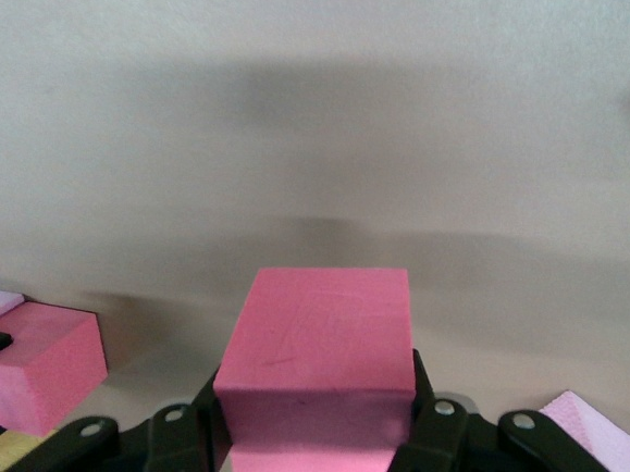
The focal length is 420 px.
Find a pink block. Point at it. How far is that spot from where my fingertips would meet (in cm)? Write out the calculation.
Where the fingertips would meet: at (323, 365), depth ≈ 16.4 cm
Pink block: at (316, 387), depth ≈ 11.3 cm
Ahead = object depth - fingertip depth = 11.3 - 16.4 = -5.1 cm
Right of the fingertips ≈ 0.1 cm
Down from the fingertips ≈ -1.3 cm
Total distance = √(ahead² + right² + down²) = √((-5.1)² + 0.1² + (-1.3)²) = 5.3 cm
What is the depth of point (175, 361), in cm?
31.7
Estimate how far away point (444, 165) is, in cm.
21.9
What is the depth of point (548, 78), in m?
0.194
